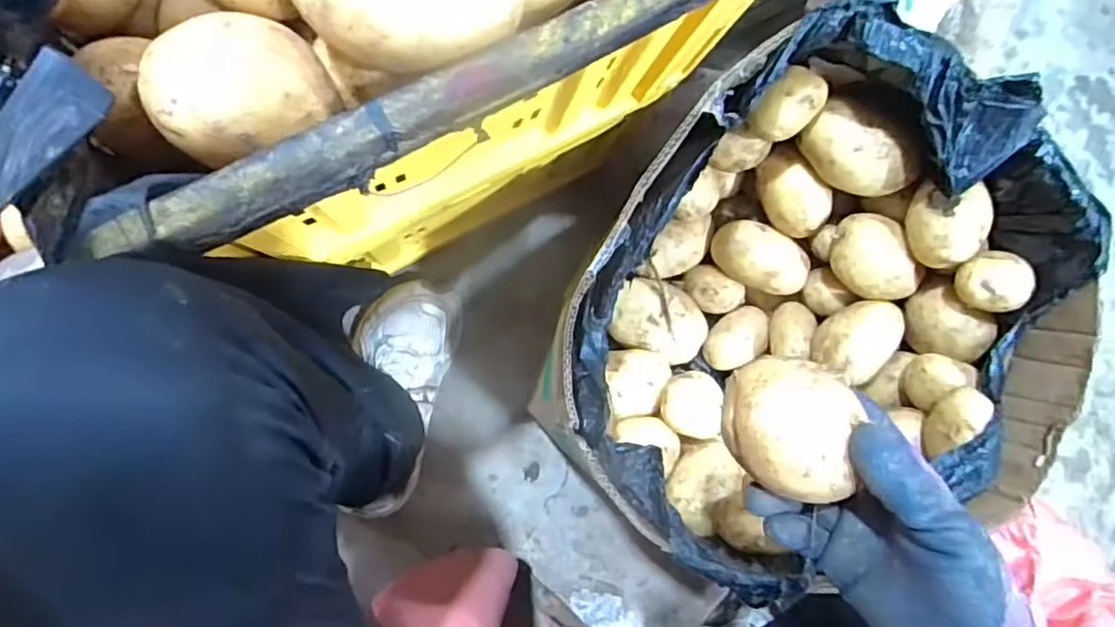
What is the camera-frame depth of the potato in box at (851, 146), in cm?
60.7
